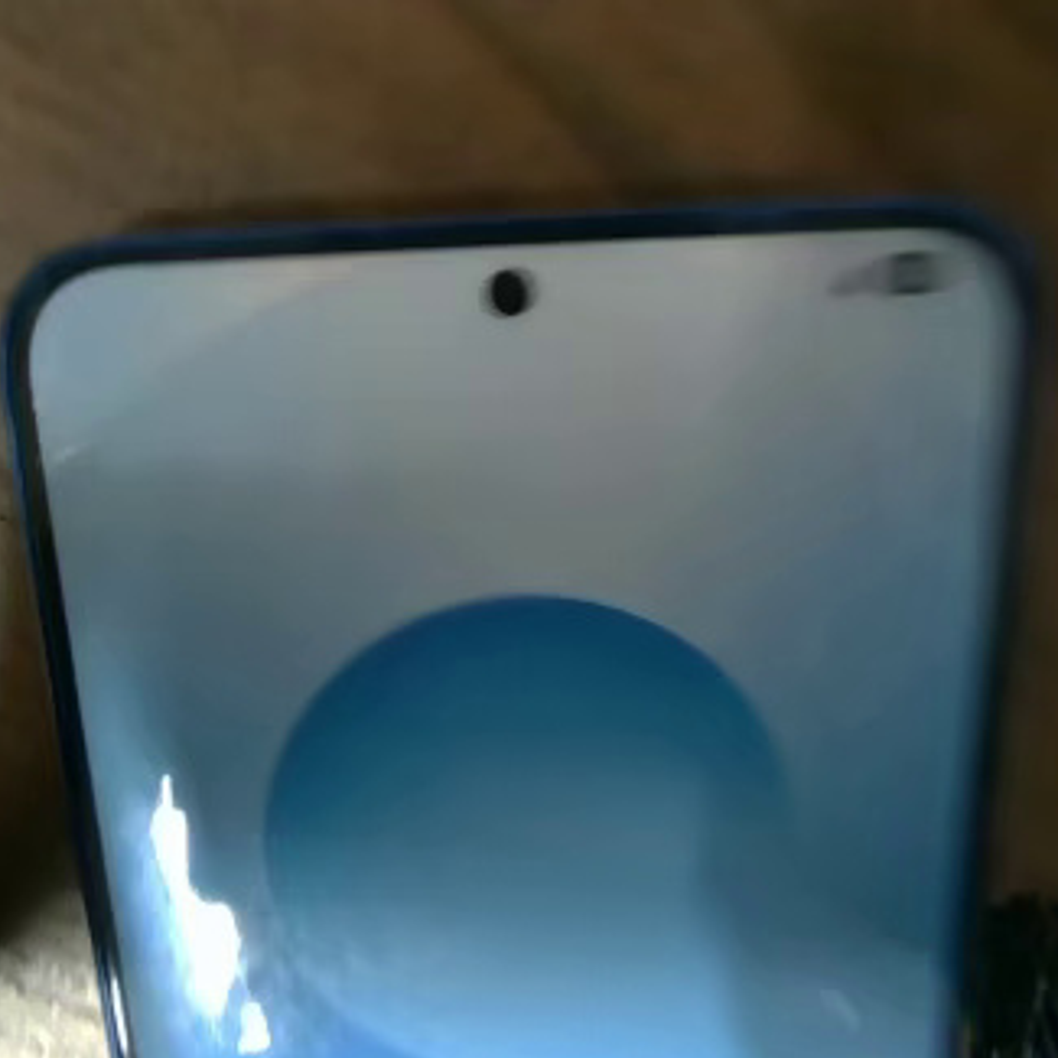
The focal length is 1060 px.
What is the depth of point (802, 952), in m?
0.10
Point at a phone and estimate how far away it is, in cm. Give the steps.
Position in the image: (515, 499)
Edge pixels: (53, 688), (994, 688)
Size in the image = 994 - 53 = 941 px
True size ≈ 8.1 cm
Depth = focal length · true size / size in the image = 1060 · 8.1 / 941 = 9.1 cm
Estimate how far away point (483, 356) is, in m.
0.08
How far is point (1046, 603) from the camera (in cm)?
9.0
